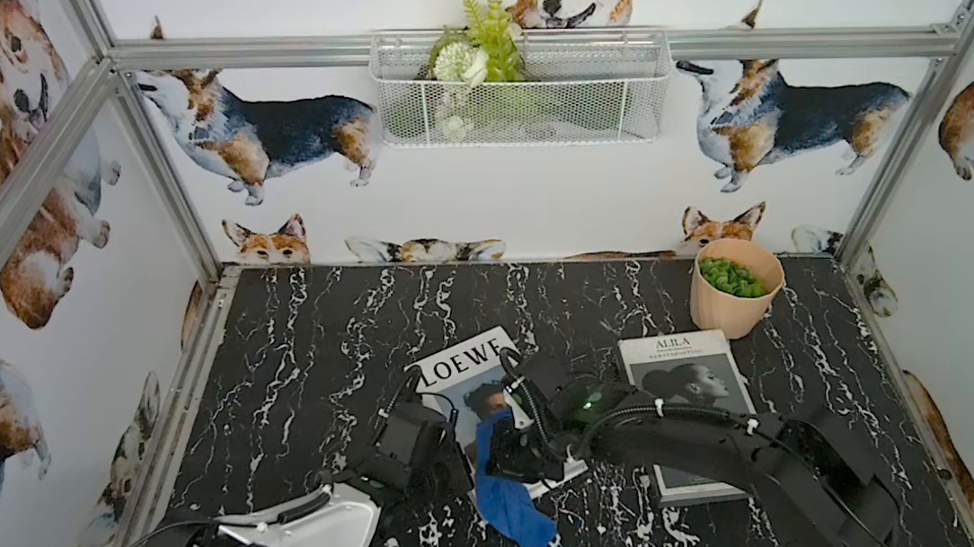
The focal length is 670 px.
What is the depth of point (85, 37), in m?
0.897
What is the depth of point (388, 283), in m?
1.219
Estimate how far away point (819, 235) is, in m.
1.268
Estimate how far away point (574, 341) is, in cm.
112.7
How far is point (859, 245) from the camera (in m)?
1.232
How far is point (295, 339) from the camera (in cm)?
113.4
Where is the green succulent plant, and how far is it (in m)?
(731, 277), 1.062 m
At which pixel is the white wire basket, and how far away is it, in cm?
(578, 83), 85.5 cm
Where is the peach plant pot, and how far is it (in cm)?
(735, 283), 105.7 cm
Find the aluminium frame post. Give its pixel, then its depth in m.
(952, 38), 0.936 m
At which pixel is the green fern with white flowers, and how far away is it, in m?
(486, 50), 0.832 m
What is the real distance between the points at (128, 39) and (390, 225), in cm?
48.4
